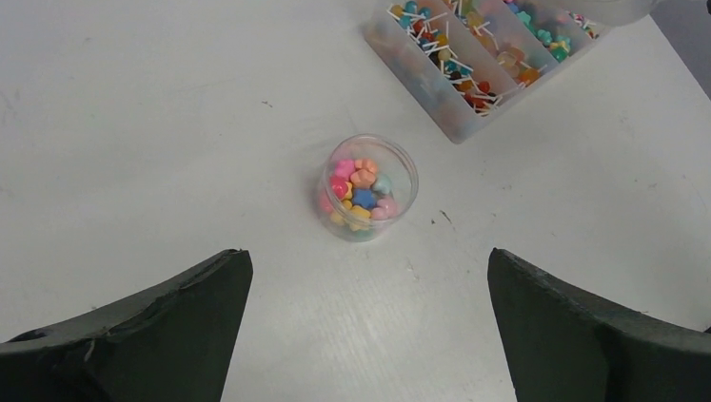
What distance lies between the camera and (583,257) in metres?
0.440

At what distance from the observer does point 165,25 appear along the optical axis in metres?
0.429

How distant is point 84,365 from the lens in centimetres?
6.6

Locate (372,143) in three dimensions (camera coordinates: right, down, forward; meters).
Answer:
(0.016, -0.052, 0.377)

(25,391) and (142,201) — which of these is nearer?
(25,391)

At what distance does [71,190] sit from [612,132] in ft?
1.957

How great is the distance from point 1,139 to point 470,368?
1.489 ft

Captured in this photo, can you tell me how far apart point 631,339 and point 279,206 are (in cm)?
34.2

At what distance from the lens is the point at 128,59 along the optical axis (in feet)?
1.335

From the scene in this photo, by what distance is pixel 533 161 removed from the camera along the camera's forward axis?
47.1 cm

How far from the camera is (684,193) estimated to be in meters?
0.506

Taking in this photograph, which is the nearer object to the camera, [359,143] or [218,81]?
[359,143]

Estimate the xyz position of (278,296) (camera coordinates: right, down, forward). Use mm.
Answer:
(-67, 83, 359)

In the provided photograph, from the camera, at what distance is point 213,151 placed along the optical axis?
0.393m

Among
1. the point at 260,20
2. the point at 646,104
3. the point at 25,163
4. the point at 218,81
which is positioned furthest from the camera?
the point at 646,104

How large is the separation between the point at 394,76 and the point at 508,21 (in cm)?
15.1

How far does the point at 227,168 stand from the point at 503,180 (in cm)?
29.0

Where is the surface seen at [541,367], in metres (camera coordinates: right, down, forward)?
(0.046, 0.042, 0.100)

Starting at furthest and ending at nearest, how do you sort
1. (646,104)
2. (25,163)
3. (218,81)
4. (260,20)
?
(646,104) → (260,20) → (218,81) → (25,163)

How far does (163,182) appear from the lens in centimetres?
37.2

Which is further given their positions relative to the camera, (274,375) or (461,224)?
(461,224)

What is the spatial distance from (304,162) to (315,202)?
4.3 cm

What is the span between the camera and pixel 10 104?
36.9 cm
